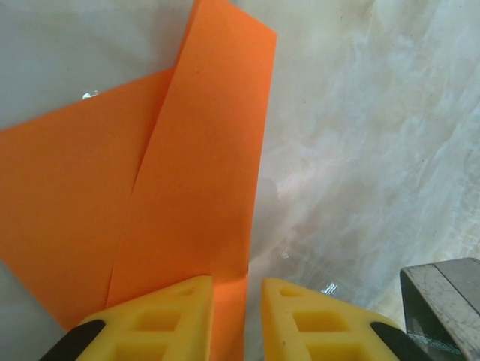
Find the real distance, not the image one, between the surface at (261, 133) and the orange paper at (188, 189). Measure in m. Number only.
0.027
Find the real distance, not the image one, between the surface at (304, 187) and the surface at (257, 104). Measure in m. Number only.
0.040
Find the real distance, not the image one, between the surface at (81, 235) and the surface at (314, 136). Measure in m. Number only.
0.079
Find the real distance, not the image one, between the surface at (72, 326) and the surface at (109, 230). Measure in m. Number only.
0.025
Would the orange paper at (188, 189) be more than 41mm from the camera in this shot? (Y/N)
Y
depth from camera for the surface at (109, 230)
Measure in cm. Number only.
7.0
